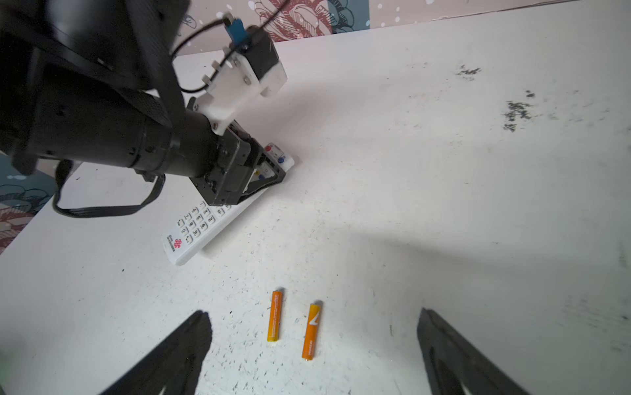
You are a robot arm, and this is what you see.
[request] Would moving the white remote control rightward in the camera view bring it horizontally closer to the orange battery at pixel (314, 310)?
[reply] Yes
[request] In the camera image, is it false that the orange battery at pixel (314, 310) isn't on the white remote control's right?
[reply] Yes
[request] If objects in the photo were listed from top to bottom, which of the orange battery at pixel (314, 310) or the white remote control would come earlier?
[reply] The white remote control
